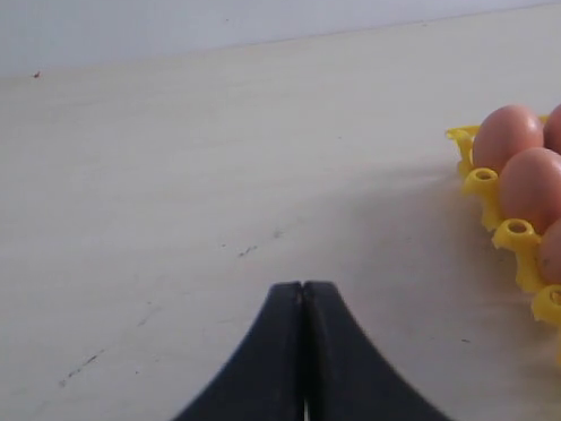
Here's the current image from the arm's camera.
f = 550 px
From where the camera stands, is the spot at (529, 357) or the spot at (484, 24) closer?
(1) the spot at (529, 357)
(2) the spot at (484, 24)
1
the depth at the spot at (301, 1)?
(1) 134.6 centimeters
(2) 290.2 centimeters
(3) 625.4 centimeters
(4) 62.5 centimeters
4
Of the two, the spot at (131, 186) and the spot at (171, 18), which is closest to the camera?
(1) the spot at (171, 18)
(2) the spot at (131, 186)
2
Estimate how far from the lens the spot at (72, 366) is.
(1) 85.0 centimeters
(2) 51.8 centimeters
(3) 139.4 centimeters
(4) 31.6 centimeters
4
How far is the spot at (71, 363) from me, looking through this camera?
(1) 68.1 centimeters
(2) 31.7 centimeters
2
